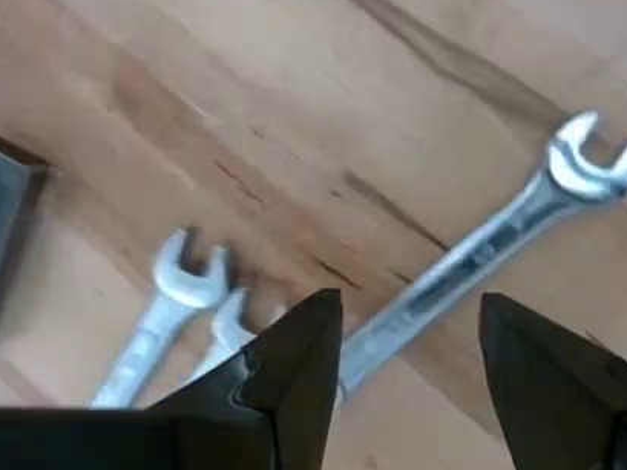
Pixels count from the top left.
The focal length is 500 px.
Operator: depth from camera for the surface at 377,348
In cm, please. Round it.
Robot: Approximately 14 centimeters
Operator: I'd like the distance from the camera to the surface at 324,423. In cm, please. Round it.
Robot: Approximately 9 centimeters
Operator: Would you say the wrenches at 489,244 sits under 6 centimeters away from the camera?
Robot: No
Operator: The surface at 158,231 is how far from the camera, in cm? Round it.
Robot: Approximately 15 centimeters
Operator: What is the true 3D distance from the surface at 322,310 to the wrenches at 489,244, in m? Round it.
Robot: Approximately 0.06 meters
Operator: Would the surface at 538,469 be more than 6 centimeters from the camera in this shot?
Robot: Yes
